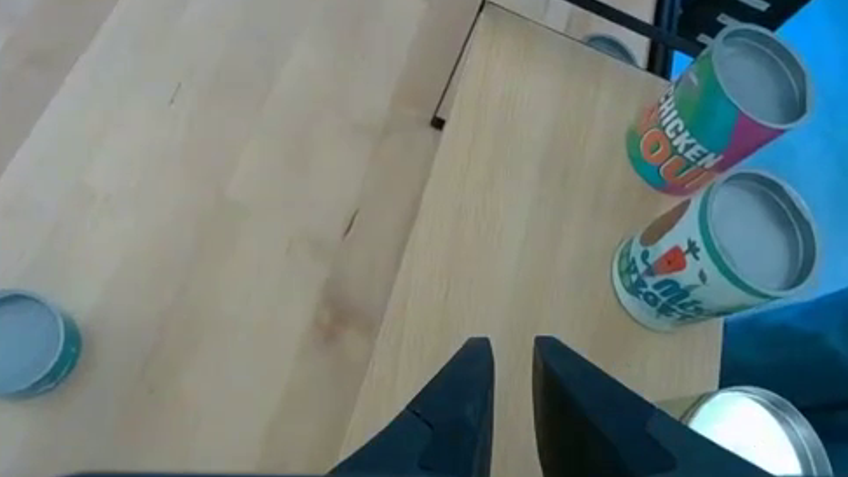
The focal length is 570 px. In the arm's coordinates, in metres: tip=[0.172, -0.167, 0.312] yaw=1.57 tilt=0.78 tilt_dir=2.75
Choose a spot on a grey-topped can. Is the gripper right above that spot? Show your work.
Grey-topped can: at (7, 338)
Going straight down, the gripper lands at: (307, 444)
Error right in the image ≈ -0.185 m
Error up in the image ≈ 0.058 m
Image right, in the arm's axes = (cos(yaw), sin(yaw)) = (cos(1.57), sin(1.57)) = (0.001, 1.000)
Image up, in the arm's axes = (-sin(yaw), cos(yaw)) = (-1.000, 0.001)
Move = error right * image right + error up * image up = -0.185 * (0.001, 1.000) + 0.058 * (-1.000, 0.001) = (-0.058, -0.185) m
Target = tip + move = (0.172, -0.167) + (-0.058, -0.185) = (0.114, -0.352) m
Length of the move = sqrt((-0.058)^2 + (-0.185)^2) = 0.194 m
Lined up (within 0.02 m)? 0.194 >= 0.02, so no
